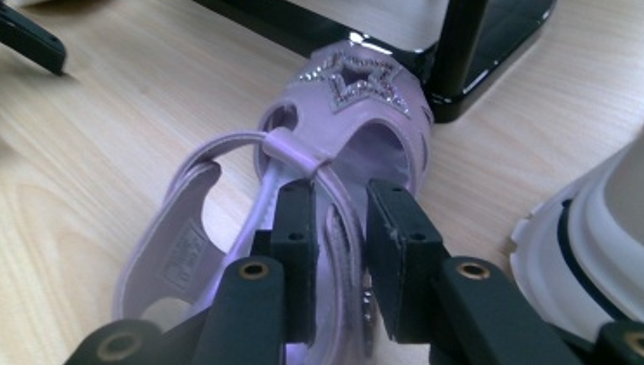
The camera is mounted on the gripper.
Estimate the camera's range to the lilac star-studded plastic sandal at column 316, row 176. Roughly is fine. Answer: About 10cm from the camera.
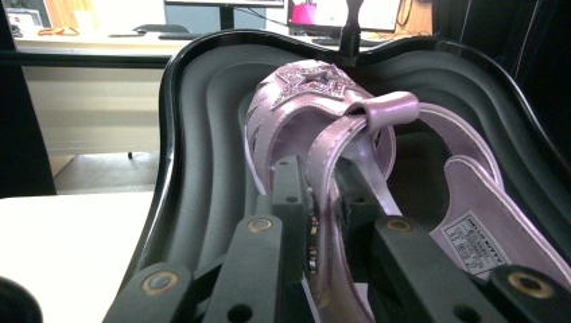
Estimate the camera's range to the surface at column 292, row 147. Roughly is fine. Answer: About 15cm from the camera.
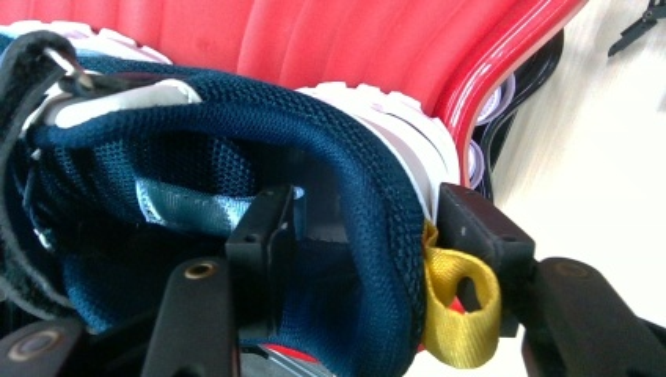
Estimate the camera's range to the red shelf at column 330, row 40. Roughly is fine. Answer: About 15cm from the camera.
